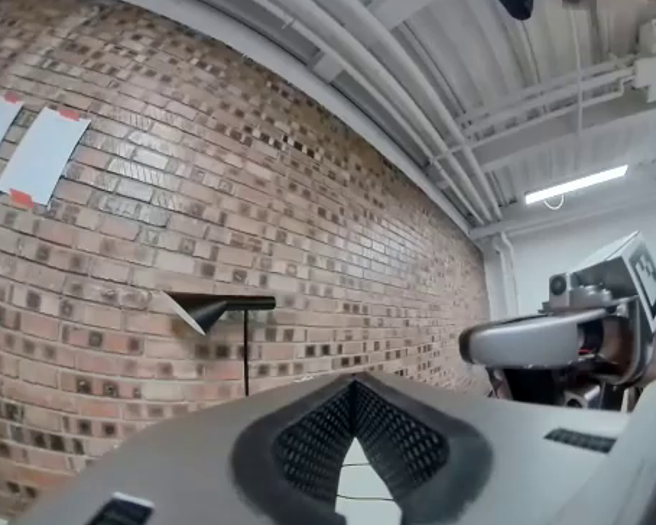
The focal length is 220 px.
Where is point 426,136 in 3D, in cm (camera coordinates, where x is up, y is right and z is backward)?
(106.9, 81.0, -157.3)

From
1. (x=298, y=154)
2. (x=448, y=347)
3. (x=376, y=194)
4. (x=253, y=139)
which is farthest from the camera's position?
(x=448, y=347)

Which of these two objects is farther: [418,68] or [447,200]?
[447,200]

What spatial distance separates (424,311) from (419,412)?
156.9 centimetres

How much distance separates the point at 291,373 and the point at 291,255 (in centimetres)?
44.8

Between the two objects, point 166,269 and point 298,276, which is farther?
point 298,276

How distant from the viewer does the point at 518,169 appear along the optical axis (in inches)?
77.41

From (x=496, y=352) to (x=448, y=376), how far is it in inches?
76.01

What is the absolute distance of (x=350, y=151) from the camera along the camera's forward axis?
125.0cm

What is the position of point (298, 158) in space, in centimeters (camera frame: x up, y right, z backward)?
(48.8, -14.5, -97.1)

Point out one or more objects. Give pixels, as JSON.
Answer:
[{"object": "long fluorescent ceiling tube", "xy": [575, 184]}]

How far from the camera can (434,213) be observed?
1970 millimetres

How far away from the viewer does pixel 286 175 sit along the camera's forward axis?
91.0 cm

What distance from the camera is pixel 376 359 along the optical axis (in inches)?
40.75

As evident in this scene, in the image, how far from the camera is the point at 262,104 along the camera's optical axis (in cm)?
88.2

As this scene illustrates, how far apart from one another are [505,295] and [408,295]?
2620 mm

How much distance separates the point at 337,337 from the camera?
0.914 m

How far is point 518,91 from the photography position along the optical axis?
3.699ft
